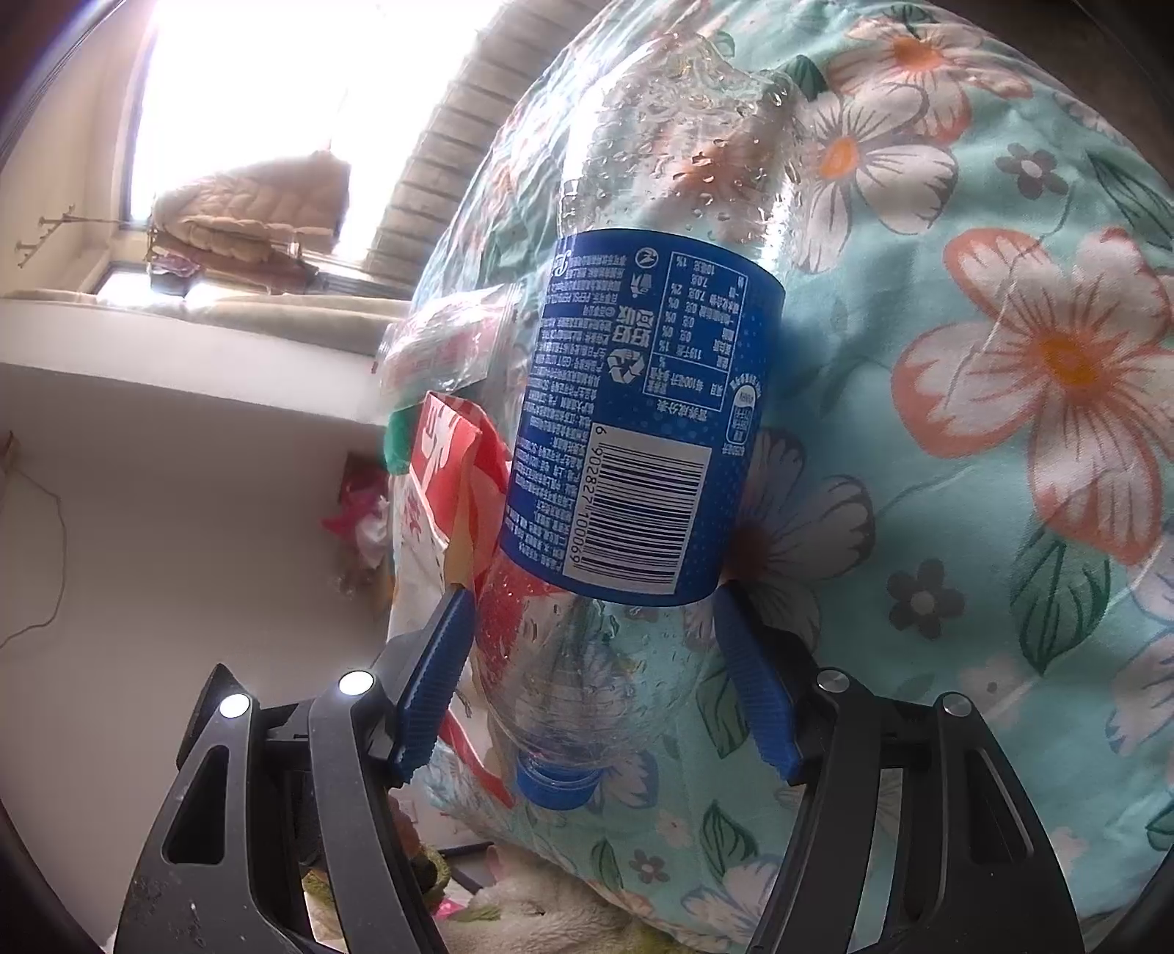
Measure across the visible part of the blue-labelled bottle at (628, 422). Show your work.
Physical size ≈ 5.0 cm
Edge pixels: (523, 403), (752, 446)
Size in the image = sqrt((752 - 523)^2 + (446 - 403)^2) = 233 px
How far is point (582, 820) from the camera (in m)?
0.143
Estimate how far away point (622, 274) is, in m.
0.079
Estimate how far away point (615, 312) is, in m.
0.080
